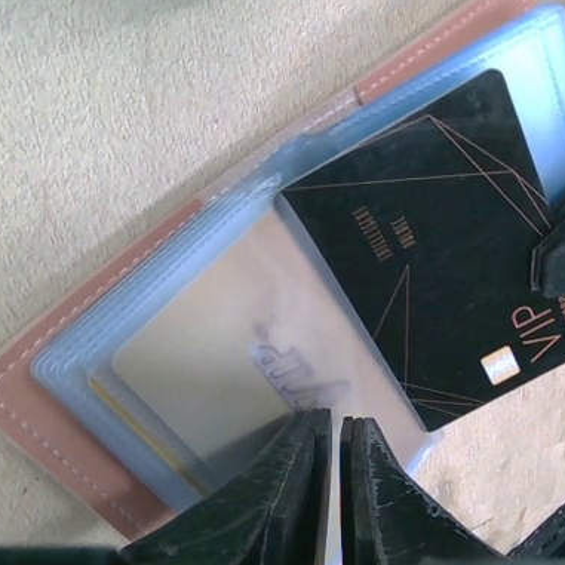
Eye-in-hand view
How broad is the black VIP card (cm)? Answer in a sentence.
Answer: It measures about 5.0 centimetres.
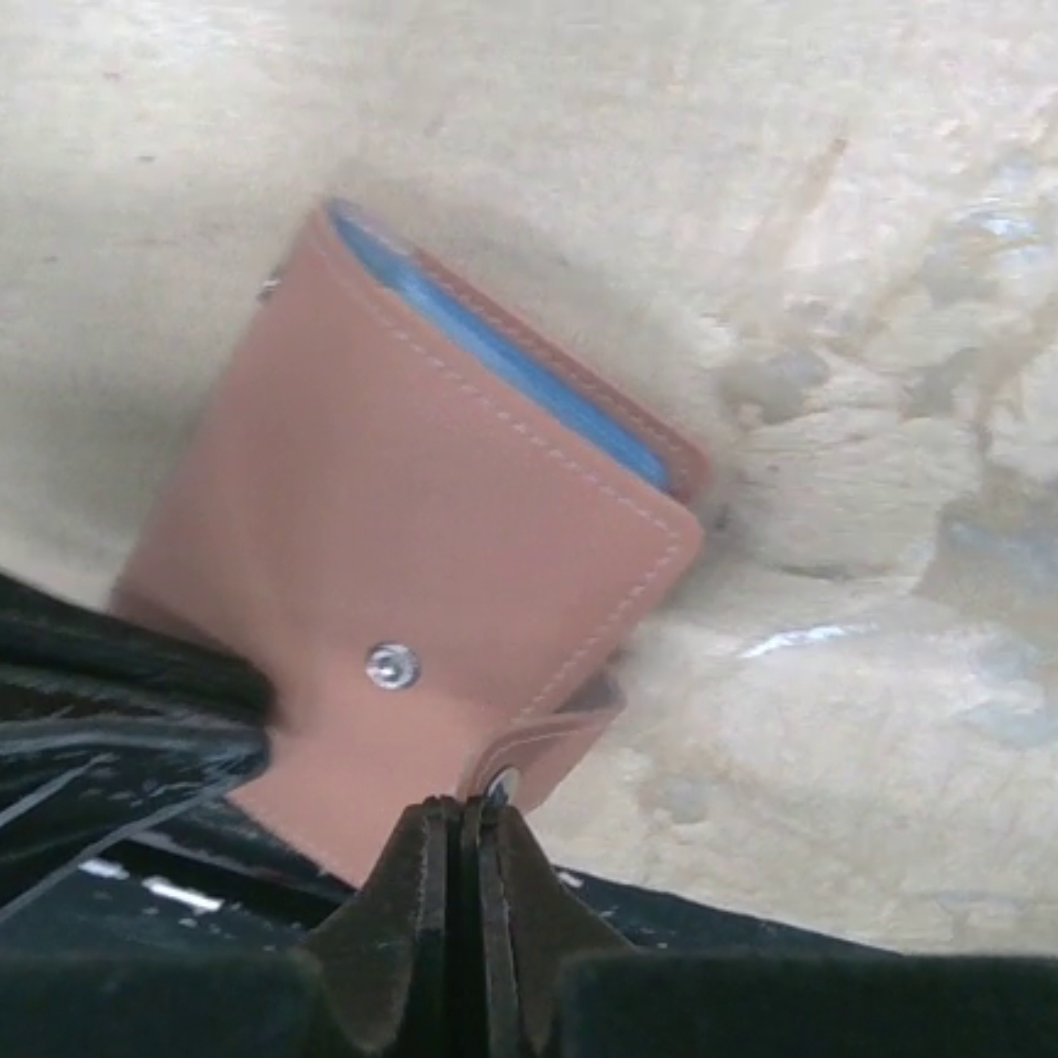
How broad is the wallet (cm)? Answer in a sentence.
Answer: It measures about 8.4 centimetres.
